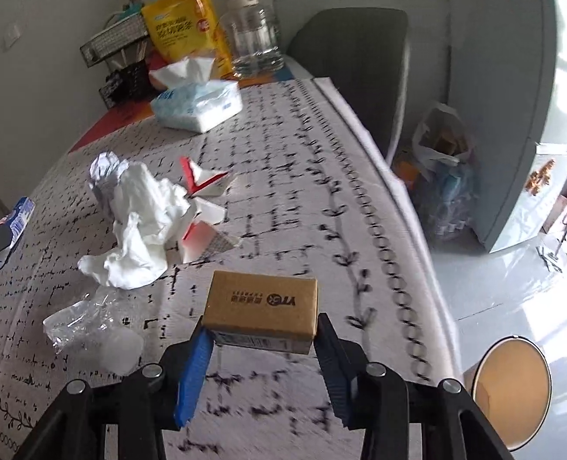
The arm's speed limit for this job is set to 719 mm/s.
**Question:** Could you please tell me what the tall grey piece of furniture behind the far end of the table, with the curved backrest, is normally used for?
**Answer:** Sitting on

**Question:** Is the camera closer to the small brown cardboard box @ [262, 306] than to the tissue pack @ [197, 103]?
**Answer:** Yes

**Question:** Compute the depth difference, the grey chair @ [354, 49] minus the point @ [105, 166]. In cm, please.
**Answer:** Around 45.7 centimeters, I think.

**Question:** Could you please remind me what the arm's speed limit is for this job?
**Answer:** The arm's speed limit for this job is 719 mm/s.

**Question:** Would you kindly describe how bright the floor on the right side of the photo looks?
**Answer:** Bright, with shiny reflections

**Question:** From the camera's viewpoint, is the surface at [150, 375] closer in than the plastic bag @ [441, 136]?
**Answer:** Yes

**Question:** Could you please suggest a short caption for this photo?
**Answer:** Gripper reaching a cluttered tabletop

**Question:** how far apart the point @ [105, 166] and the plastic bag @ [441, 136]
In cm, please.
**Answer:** roughly 114.6 centimeters

